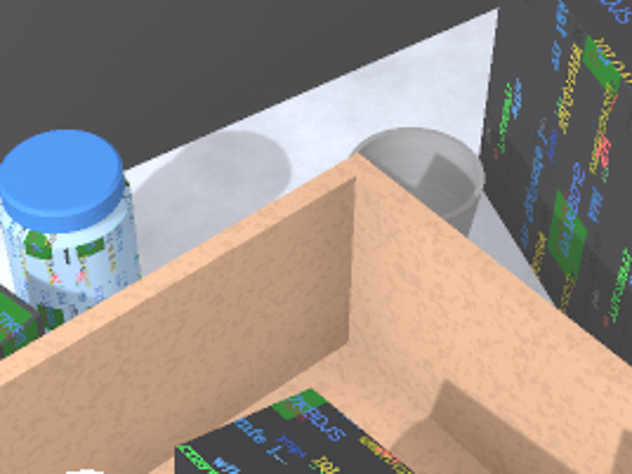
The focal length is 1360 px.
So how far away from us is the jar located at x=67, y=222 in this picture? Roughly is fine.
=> 61cm
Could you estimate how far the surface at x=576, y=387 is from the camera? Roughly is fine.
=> 55cm
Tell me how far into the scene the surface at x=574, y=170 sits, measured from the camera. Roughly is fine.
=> 65cm
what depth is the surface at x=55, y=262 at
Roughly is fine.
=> 63cm
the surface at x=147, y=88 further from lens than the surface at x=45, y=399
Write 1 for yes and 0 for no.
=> 1
